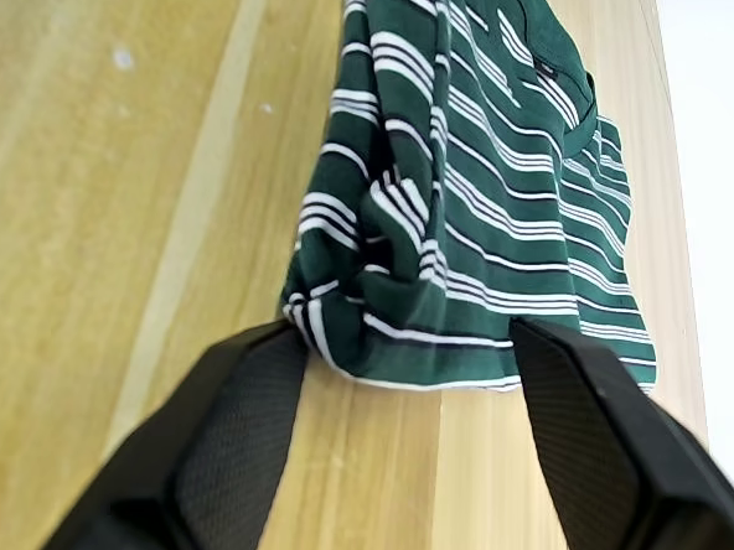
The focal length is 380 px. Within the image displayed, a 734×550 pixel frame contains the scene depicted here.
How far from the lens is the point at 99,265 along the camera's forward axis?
0.292 feet

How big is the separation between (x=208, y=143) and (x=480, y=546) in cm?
17.8

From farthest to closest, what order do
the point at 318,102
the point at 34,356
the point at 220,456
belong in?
the point at 318,102 → the point at 34,356 → the point at 220,456

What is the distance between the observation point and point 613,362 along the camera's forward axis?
0.068 m

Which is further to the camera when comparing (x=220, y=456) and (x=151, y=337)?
(x=151, y=337)

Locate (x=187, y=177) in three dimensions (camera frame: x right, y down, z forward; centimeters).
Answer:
(-4.6, -2.5, 9.9)

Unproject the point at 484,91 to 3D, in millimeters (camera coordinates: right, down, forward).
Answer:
(57, -89, 189)

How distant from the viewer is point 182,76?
0.337 feet

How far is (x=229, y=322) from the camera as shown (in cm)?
9.6

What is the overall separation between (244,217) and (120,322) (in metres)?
0.039

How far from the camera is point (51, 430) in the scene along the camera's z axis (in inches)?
3.18

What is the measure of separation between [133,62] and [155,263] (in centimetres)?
5.1

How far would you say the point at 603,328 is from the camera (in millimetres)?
235

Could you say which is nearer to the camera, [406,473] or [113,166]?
[113,166]

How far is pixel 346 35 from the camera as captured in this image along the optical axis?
127mm

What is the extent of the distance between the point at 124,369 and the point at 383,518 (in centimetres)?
9.0

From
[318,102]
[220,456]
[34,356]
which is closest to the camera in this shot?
[220,456]

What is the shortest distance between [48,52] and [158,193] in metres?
0.039

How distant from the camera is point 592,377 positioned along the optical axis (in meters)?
0.064

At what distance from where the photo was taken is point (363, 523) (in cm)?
11.3

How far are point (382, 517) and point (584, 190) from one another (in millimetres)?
240

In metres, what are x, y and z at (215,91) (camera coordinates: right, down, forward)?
(-0.041, -0.050, 0.106)

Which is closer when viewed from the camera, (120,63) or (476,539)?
(120,63)
